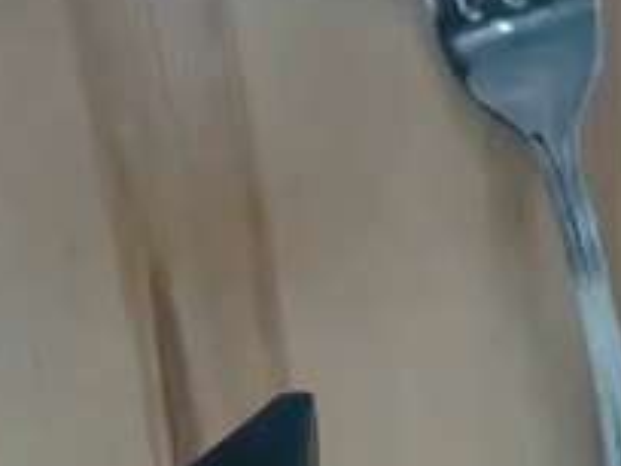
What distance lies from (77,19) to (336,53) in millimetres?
41

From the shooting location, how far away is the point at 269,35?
161 millimetres

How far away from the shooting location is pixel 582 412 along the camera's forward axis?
0.17 meters

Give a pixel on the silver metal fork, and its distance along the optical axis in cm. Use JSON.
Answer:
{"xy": [528, 59], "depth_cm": 16.0}

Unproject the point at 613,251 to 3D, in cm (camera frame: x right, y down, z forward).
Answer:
(5.3, 0.3, 16.8)

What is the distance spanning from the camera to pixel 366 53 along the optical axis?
161mm

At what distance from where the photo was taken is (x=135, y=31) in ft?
0.53

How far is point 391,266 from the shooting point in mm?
169

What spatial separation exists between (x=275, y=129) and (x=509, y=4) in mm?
43

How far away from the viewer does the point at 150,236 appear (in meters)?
0.17

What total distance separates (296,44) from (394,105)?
18mm

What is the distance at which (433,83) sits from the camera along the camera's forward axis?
162mm

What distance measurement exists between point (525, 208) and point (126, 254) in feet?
0.22

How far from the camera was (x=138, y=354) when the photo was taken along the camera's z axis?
0.566 ft

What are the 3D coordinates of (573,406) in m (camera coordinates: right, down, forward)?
(0.048, 0.031, 0.174)
